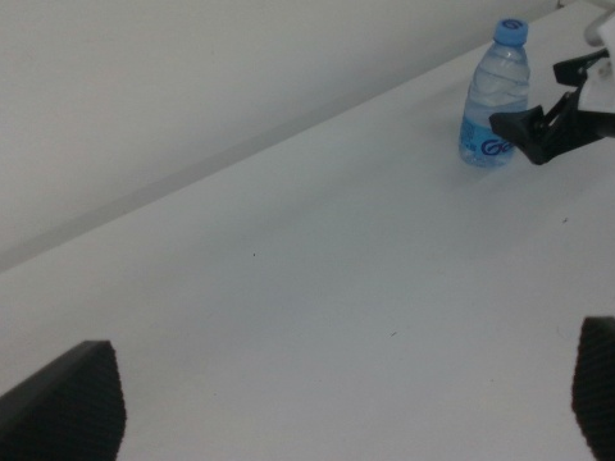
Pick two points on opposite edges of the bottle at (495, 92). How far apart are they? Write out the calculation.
Physical size ~ 6.0 cm
Opposite edges: (469, 87), (527, 99)
Apparent size = sqrt((527 - 469)**2 + (99 - 87)**2) = 59 px
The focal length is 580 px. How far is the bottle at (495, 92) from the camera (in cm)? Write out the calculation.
Distance from the camera = focal length * physical size / apparent size = 580 * 6.0 / 59 = 59.0 cm
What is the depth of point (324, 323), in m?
0.514
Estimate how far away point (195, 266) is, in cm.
56.3
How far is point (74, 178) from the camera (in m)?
0.618
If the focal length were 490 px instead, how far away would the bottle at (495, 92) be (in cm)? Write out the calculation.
Distance from the camera = focal length * physical size / apparent size = 490 * 6.0 / 59 = 49.8 cm
